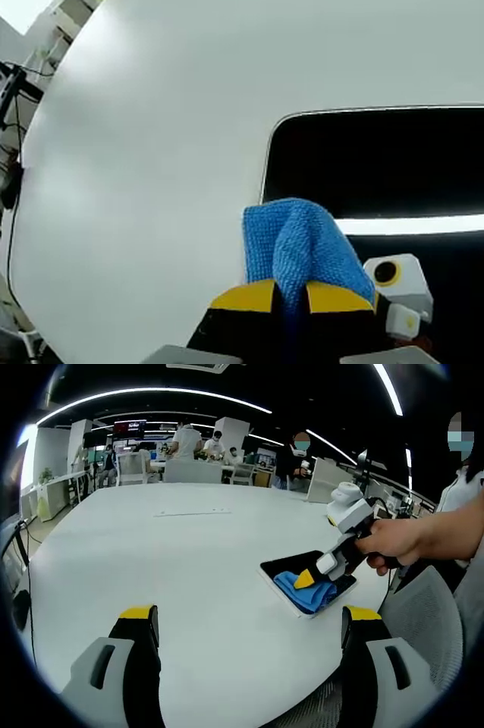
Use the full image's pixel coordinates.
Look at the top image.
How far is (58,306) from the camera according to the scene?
22.7 centimetres

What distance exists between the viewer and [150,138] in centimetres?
22.6

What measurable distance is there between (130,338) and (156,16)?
1.233 ft

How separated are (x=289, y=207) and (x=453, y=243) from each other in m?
0.083

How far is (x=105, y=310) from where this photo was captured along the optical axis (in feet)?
0.628

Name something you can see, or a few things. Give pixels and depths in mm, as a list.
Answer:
- blue cloth [289, 239]: 109 mm

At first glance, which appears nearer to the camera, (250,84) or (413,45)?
(413,45)

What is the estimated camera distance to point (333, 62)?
168 millimetres

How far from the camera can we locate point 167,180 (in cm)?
20.0

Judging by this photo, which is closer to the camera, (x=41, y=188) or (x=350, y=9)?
(x=350, y=9)

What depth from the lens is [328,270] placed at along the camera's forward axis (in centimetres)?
10.3

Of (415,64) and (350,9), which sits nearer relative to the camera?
(415,64)

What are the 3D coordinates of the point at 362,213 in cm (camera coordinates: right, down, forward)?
(6.0, 1.7, 12.8)

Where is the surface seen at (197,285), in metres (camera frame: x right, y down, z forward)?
(-0.029, 0.064, 0.162)

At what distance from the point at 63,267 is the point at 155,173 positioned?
0.158m

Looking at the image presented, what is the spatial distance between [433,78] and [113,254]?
0.871 ft

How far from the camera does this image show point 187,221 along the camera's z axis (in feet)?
0.591

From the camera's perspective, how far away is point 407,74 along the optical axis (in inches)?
5.53
